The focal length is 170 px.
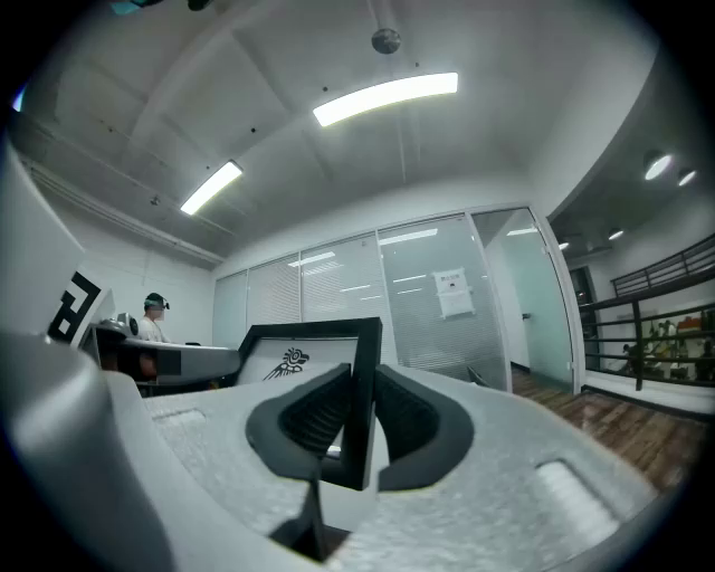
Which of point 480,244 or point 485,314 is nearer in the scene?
point 485,314

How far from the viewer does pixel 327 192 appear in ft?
8.227

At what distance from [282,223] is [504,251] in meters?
3.267

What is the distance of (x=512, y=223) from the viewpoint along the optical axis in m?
1.626

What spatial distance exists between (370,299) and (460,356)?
1140mm

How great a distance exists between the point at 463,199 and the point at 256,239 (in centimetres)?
339.0

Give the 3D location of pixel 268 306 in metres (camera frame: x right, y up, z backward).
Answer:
(-1.371, -0.358, -2.360)

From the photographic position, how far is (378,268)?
77.50 inches

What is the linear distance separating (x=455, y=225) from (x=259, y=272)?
2956 millimetres

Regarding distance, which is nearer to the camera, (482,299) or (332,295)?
(482,299)

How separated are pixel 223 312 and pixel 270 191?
2432 millimetres

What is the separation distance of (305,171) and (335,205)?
852 millimetres

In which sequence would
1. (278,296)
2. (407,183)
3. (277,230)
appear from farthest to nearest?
(277,230) > (278,296) > (407,183)

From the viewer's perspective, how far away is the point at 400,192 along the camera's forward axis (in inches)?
83.44

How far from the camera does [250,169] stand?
2.191m

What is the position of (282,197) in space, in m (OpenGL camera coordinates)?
(-1.436, 1.588, -2.780)

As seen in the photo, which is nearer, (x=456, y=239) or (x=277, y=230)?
(x=456, y=239)

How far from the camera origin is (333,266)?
7.085ft

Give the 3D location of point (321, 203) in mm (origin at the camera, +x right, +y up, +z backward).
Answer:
(-608, 1249, -2496)

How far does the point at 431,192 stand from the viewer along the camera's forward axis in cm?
198.4

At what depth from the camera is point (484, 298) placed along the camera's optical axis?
5.046 feet

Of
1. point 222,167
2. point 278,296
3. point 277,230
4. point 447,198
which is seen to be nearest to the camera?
point 222,167

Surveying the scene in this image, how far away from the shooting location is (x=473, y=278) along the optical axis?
5.308 ft
